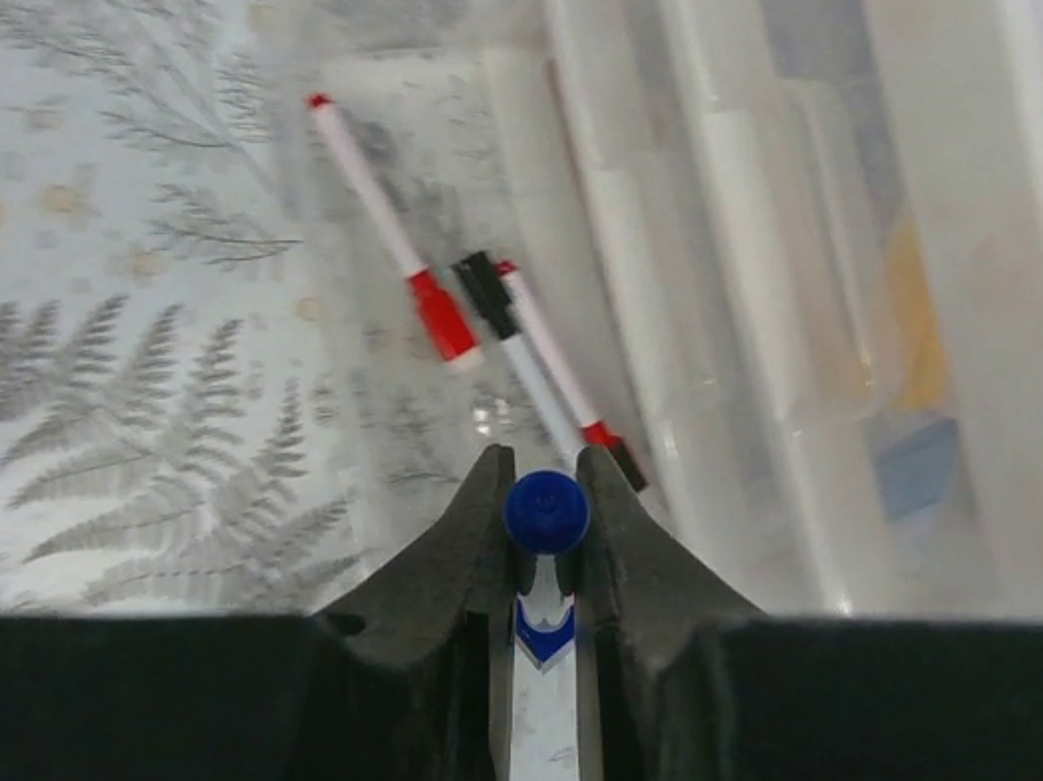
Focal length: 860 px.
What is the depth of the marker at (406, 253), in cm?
30.3
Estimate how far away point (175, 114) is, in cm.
29.7
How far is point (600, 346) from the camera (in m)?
0.35
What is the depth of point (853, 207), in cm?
20.7
